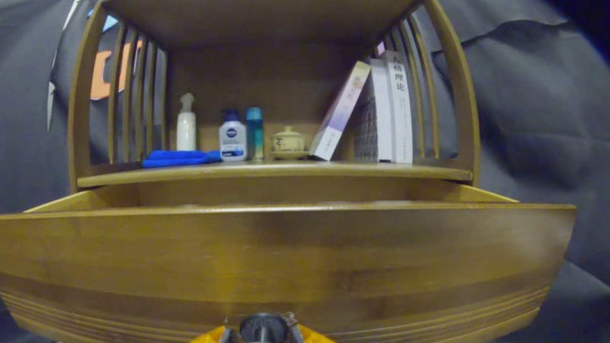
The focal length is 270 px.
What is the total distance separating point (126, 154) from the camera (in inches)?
16.27

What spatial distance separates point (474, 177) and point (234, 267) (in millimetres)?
320

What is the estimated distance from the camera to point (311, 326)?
0.416ft

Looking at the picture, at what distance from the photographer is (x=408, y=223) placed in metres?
0.132

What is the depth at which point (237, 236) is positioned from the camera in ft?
0.399

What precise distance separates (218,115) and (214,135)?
0.199 ft

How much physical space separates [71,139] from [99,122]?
78.0 centimetres

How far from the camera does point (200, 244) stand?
0.119 meters

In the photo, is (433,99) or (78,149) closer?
(78,149)

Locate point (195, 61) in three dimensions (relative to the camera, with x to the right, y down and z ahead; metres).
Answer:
(-0.261, -0.343, 0.600)

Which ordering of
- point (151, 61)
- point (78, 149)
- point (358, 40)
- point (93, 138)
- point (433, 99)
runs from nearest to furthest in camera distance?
1. point (78, 149)
2. point (433, 99)
3. point (151, 61)
4. point (358, 40)
5. point (93, 138)

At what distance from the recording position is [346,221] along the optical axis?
0.420 ft

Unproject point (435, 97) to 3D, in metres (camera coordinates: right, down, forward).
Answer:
(0.220, -0.153, 0.396)

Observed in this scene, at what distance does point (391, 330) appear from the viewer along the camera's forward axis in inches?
5.25

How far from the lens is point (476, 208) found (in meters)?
0.137

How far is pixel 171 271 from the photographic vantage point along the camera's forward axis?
117 millimetres

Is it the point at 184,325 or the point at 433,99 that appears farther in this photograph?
the point at 433,99

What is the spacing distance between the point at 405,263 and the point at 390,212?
1.42 inches

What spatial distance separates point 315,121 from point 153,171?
0.425 metres

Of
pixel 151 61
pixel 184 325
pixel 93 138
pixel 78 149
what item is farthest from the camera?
pixel 93 138

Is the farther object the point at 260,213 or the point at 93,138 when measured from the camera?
the point at 93,138

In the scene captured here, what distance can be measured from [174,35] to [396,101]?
51.1 cm

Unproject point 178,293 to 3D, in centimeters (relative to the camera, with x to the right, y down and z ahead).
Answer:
(-6.8, 7.4, 11.8)
